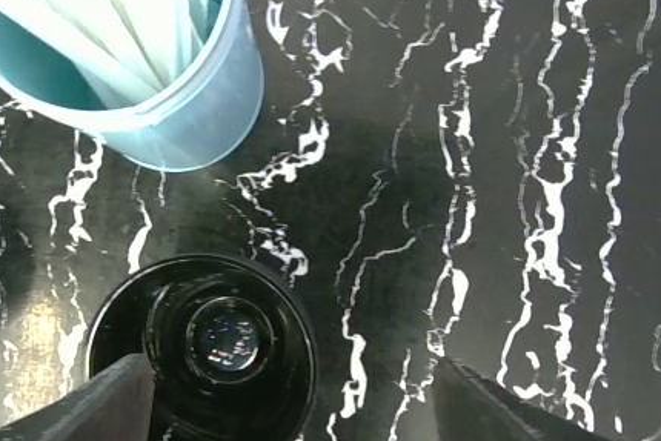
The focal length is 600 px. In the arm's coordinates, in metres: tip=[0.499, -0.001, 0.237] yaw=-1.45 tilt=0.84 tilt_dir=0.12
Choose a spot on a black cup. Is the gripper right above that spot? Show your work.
Black cup: at (222, 331)
Spot straight below the gripper: (291, 335)
Gap right in the image ≈ -0.038 m
Gap up in the image ≈ -0.007 m
Image right, in the arm's axes = (cos(yaw), sin(yaw)) = (cos(-1.45), sin(-1.45)) = (0.121, -0.993)
Image up, in the arm's axes = (-sin(yaw), cos(yaw)) = (0.993, 0.121)
Move = gap right · image right + gap up · image up = -0.038 · (0.121, -0.993) + (-0.007) · (0.993, 0.121) = (-0.012, 0.037) m
Target = tip + move = (0.499, -0.001) + (-0.012, 0.037) = (0.487, 0.036) m
Length of the move = √((-0.012)² + 0.037²) = 0.039 m
Lined up (within 0.02 m)? 0.039 ≥ 0.02, so no
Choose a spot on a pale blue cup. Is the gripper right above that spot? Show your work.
Pale blue cup: at (185, 129)
Spot straight below the gripper: (291, 335)
Gap right in the image ≈ -0.047 m
Gap up in the image ≈ 0.087 m
Image right, in the arm's axes = (cos(yaw), sin(yaw)) = (cos(-1.45), sin(-1.45)) = (0.121, -0.993)
Image up, in the arm's axes = (-sin(yaw), cos(yaw)) = (0.993, 0.121)
Move = gap right · image right + gap up · image up = -0.047 · (0.121, -0.993) + 0.087 · (0.993, 0.121) = (0.081, 0.057) m
Target = tip + move = (0.499, -0.001) + (0.081, 0.057) = (0.580, 0.056) m
Length of the move = √(0.081² + 0.057²) = 0.099 m
Lined up (within 0.02 m)? 0.099 ≥ 0.02, so no
